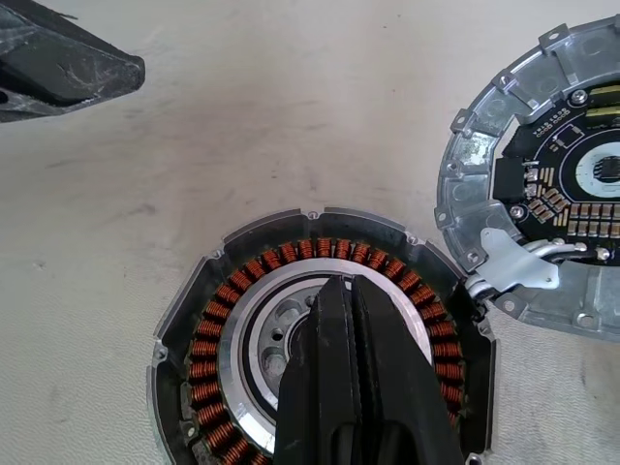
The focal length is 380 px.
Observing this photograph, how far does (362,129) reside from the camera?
188 mm

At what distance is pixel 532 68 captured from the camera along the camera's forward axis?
0.356 feet

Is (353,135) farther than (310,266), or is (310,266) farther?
(353,135)

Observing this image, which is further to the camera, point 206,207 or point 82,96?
point 206,207

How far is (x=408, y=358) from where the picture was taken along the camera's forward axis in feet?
0.223

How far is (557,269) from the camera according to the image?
9.3cm

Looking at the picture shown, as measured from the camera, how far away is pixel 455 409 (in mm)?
98

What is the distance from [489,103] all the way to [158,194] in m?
0.129

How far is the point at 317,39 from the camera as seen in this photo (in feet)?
0.810

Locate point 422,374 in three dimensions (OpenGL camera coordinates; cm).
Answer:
(2.0, -2.5, -6.6)

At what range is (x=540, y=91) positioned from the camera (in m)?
0.107

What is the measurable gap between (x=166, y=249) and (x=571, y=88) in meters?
0.139

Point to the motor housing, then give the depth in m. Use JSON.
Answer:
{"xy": [264, 339], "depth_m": 0.100}

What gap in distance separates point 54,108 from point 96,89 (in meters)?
0.012

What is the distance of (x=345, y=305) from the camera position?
0.085 m

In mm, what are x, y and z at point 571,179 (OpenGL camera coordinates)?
(71, 14, -101)

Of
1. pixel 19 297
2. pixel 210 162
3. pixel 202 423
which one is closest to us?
pixel 202 423

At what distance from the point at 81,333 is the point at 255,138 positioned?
0.110 m
